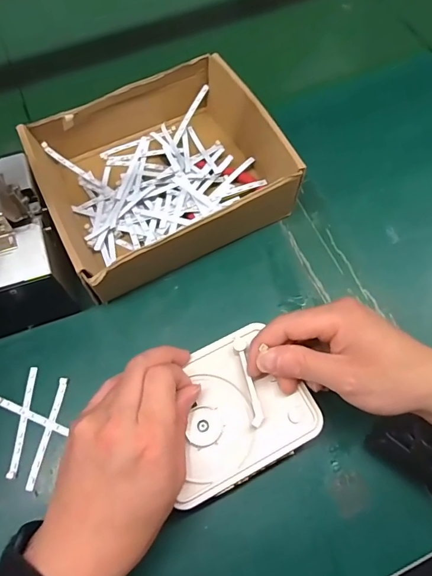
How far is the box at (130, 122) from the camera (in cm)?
40.3
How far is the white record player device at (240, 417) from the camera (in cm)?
30.6
